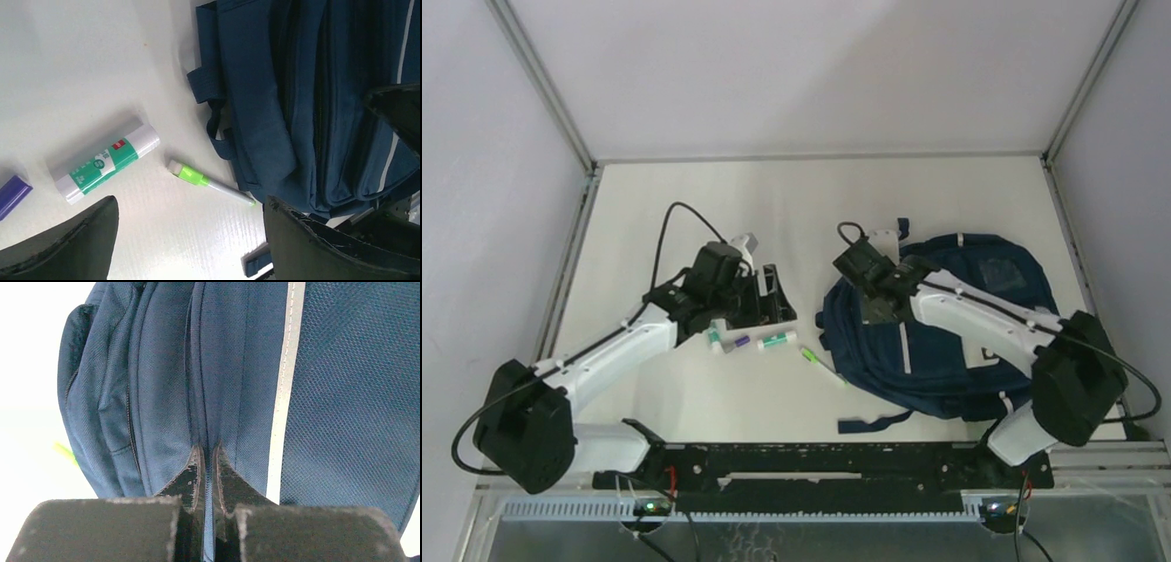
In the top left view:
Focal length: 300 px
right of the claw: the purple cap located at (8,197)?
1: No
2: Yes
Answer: 1
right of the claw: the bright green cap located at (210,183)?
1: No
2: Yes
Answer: 2
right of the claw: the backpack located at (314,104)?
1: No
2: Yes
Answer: 2
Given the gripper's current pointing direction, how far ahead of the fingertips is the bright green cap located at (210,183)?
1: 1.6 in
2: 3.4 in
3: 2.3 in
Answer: 2
